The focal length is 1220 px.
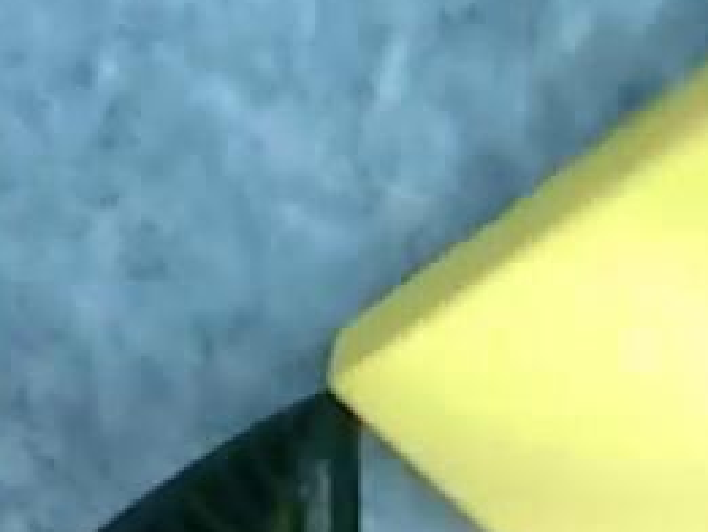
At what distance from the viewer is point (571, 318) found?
10.1cm

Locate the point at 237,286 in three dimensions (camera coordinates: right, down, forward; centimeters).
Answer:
(-1.1, 0.2, 11.7)

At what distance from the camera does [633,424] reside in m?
0.10

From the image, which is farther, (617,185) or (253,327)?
(253,327)

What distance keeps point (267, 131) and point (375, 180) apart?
1.0cm

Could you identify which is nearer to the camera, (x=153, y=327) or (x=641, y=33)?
(x=641, y=33)

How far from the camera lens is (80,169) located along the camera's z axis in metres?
0.11

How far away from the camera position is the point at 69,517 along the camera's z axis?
137 millimetres

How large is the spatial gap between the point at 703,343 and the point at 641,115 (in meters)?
0.02

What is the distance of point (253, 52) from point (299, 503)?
39 mm

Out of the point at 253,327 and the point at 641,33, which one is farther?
the point at 253,327

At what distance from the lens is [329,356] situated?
0.12 meters

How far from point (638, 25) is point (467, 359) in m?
0.03

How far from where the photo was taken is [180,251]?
115 millimetres

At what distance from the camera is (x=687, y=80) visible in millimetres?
99

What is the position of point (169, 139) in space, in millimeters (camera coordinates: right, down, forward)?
(-16, -11, 107)

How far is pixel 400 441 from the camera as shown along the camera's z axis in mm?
110
